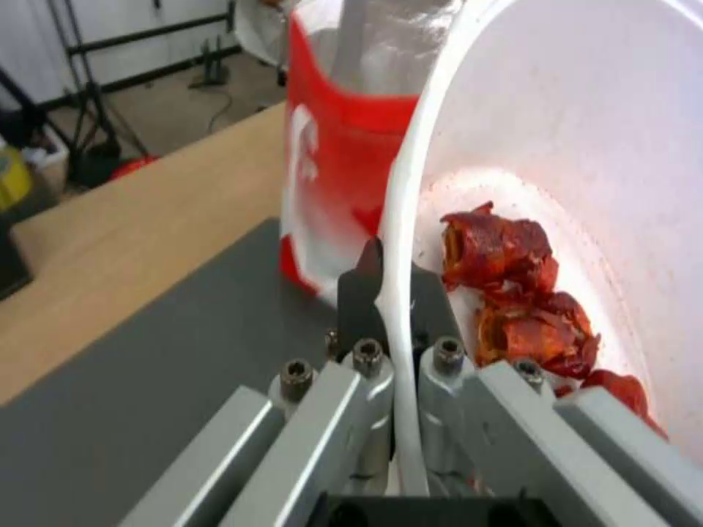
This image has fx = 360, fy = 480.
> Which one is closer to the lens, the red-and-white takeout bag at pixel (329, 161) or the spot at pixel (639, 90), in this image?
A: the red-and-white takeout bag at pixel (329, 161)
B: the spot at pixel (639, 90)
B: the spot at pixel (639, 90)
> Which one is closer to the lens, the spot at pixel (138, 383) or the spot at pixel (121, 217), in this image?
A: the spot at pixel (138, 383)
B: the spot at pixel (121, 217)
A: the spot at pixel (138, 383)
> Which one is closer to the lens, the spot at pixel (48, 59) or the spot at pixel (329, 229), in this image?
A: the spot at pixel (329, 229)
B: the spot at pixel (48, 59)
A: the spot at pixel (329, 229)
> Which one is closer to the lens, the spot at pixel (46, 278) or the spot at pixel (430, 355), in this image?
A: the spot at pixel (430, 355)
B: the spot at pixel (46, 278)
A: the spot at pixel (430, 355)
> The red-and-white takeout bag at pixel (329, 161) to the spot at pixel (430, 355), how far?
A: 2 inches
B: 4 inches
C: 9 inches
C: 9 inches
